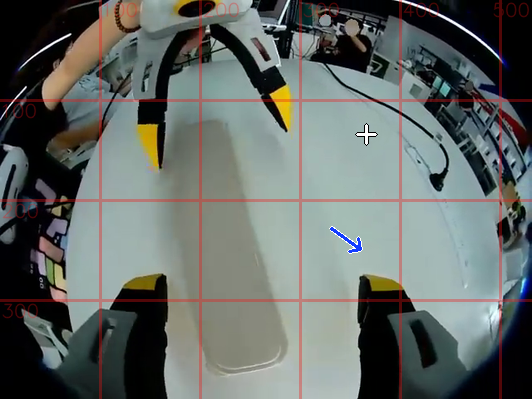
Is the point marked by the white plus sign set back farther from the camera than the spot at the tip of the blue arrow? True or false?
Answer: true
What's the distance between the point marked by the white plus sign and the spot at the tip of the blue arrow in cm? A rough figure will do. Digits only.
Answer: 20
